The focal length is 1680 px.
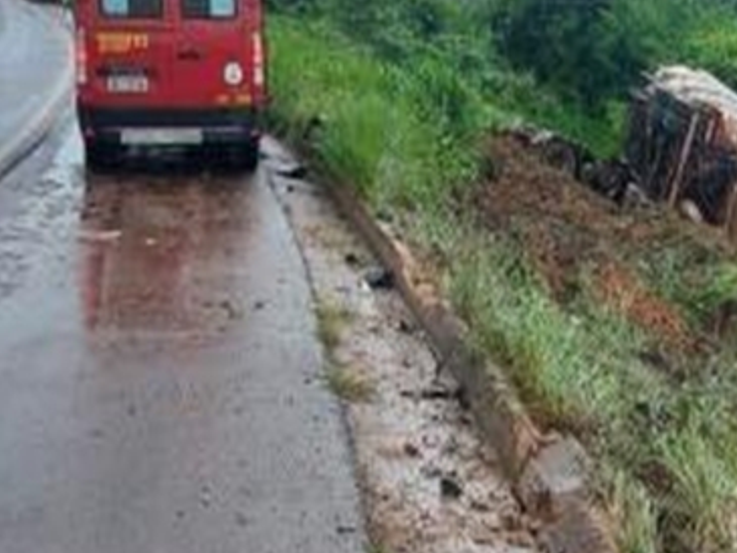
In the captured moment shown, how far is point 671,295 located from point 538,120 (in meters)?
17.5

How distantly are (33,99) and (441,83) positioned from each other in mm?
6040

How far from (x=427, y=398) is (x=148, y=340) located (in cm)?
187

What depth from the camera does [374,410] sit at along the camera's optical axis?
25.7ft

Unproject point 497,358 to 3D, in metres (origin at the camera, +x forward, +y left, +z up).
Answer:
(7.78, -0.60, -0.38)

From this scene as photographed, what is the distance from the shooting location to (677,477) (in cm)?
593

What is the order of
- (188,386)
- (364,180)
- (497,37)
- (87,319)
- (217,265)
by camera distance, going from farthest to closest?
(497,37) > (364,180) > (217,265) > (87,319) > (188,386)

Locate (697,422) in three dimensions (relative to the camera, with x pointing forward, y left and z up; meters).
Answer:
(6.97, -1.38, -0.62)

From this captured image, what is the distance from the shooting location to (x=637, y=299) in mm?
11914

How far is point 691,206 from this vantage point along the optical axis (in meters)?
22.5

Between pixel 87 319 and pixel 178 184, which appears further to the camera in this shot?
pixel 178 184

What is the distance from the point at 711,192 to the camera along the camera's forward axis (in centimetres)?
2282

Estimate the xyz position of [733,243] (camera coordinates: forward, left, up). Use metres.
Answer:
(21.49, -4.75, 0.44)

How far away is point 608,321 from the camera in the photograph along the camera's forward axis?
32.4ft

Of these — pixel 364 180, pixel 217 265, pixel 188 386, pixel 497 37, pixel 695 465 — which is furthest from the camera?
pixel 497 37

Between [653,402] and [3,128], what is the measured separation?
573 inches

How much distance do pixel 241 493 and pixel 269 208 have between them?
7.93 meters

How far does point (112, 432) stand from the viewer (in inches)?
290

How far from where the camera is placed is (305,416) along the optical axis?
7675 millimetres

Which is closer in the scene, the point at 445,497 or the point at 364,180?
the point at 445,497

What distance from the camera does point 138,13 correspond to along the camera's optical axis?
1576 centimetres

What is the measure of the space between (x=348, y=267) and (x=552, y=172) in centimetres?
874

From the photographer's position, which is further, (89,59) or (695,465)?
(89,59)
